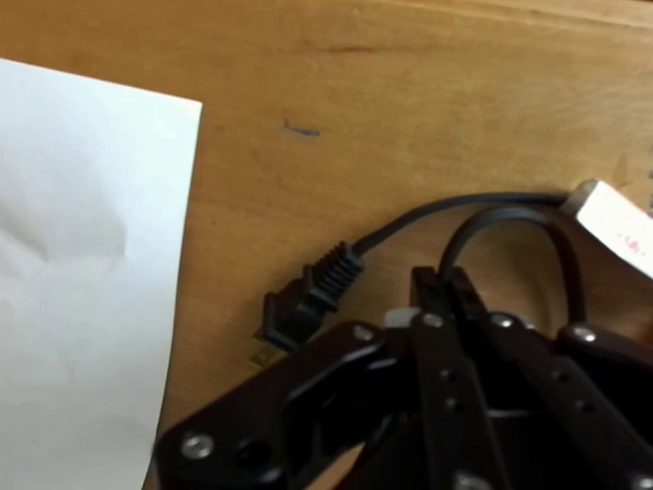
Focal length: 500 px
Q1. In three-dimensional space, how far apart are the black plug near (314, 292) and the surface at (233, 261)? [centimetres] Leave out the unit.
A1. 4.6

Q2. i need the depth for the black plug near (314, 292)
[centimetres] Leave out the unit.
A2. 18.1

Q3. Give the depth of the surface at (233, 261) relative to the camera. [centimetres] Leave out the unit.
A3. 20.9

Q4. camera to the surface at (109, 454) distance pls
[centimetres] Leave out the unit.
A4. 23.9

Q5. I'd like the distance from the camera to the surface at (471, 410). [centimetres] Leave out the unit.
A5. 8.7

